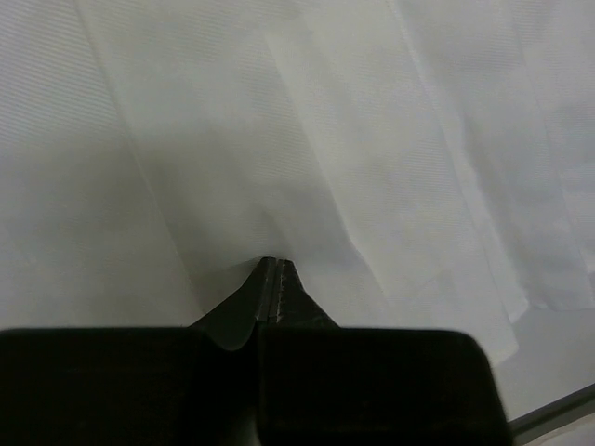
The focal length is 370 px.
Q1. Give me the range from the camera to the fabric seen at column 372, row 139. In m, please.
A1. 0.143 meters

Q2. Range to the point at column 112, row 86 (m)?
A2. 0.108 meters

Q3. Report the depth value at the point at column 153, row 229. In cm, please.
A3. 12.7 centimeters

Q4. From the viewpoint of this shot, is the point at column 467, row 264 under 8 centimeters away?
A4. no

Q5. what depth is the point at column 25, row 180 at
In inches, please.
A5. 4.3 inches

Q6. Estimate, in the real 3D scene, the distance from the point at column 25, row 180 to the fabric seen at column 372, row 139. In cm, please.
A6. 11.9 centimeters

